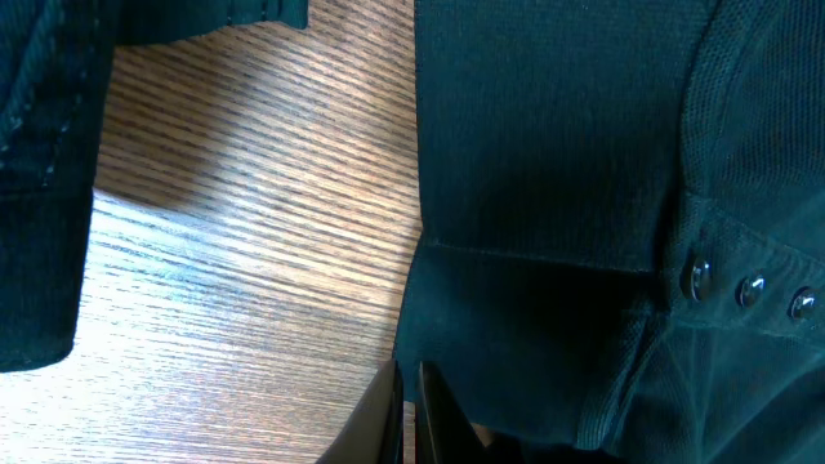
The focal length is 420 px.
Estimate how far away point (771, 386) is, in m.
0.16
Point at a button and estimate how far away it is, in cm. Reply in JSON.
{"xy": [752, 285], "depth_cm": 11.4}
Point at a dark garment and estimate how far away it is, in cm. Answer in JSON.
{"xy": [623, 114], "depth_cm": 9.1}
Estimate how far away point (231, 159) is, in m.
0.10
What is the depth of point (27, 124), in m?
0.05
